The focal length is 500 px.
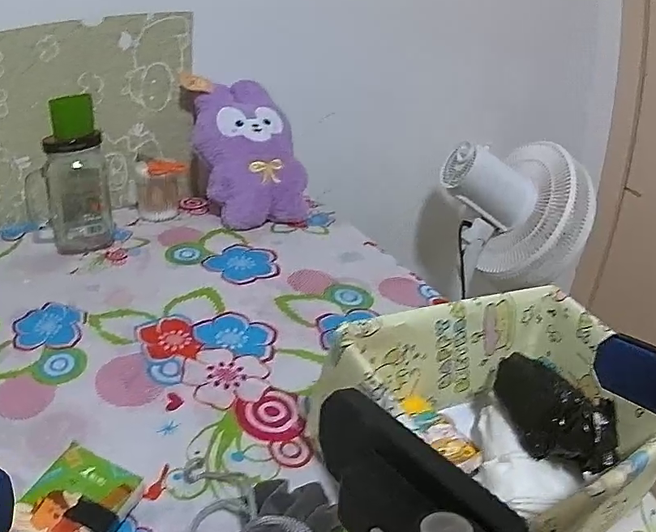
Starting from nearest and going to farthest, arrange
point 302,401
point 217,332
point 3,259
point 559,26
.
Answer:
point 302,401 < point 217,332 < point 3,259 < point 559,26

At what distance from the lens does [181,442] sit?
0.307 metres

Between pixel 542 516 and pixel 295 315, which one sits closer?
pixel 542 516

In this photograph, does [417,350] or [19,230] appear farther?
[19,230]

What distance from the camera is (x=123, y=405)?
33.0 cm

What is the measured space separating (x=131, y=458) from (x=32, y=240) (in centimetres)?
41.4

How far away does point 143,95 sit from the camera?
2.078 feet

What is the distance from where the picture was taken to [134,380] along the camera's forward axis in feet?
1.164

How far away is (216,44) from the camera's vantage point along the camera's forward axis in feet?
2.143

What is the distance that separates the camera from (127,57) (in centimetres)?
59.9

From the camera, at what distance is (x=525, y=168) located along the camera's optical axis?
2.799ft

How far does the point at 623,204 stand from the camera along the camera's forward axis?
111.5 cm

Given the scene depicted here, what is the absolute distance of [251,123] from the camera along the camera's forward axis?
634mm

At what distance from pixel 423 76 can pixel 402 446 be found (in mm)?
870

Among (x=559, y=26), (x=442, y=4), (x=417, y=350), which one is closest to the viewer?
(x=417, y=350)

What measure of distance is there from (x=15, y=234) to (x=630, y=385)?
0.682 m

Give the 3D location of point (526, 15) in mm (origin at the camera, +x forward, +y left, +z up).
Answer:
(907, -444, 530)

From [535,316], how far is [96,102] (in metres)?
0.586

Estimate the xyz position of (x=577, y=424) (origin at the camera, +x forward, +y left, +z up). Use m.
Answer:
(0.263, -0.154, -0.087)

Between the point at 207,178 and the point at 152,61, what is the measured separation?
190 millimetres

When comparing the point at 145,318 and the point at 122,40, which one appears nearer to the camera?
the point at 145,318

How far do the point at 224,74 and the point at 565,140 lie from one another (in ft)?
2.807

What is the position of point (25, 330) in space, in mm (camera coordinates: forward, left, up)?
(395, 275, -55)
